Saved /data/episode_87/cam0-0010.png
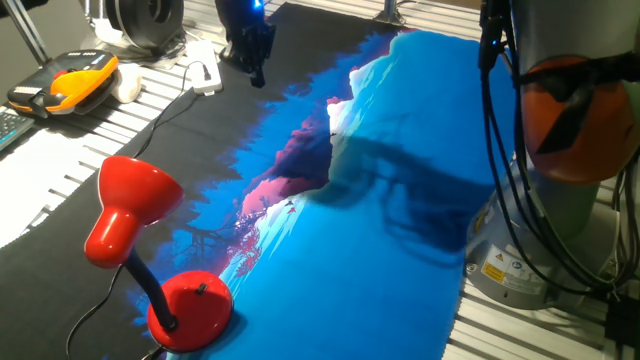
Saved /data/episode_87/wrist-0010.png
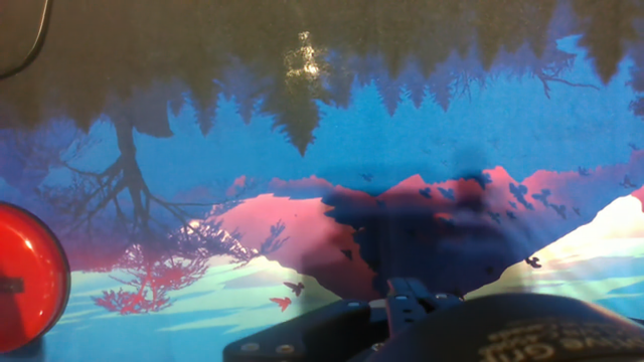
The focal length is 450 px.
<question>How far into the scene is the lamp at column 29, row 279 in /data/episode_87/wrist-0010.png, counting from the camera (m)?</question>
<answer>The lamp at column 29, row 279 in /data/episode_87/wrist-0010.png is at a depth of 0.406 meters.</answer>
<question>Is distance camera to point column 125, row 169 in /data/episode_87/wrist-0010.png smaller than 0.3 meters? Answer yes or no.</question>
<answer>No</answer>
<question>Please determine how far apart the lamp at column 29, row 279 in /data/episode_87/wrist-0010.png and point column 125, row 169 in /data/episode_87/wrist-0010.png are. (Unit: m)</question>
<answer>The estimated distance from point column 125, row 169 in /data/episode_87/wrist-0010.png to the lamp at column 29, row 279 in /data/episode_87/wrist-0010.png is 0.127 meters.</answer>
